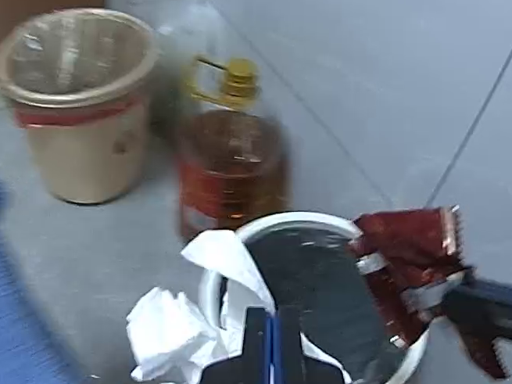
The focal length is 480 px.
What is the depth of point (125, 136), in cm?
77.3
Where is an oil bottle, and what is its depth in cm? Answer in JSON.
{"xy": [233, 149], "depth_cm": 68.2}
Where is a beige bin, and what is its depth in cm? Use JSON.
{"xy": [73, 71], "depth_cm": 81.3}
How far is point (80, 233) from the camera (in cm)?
81.8
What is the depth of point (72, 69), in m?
0.81
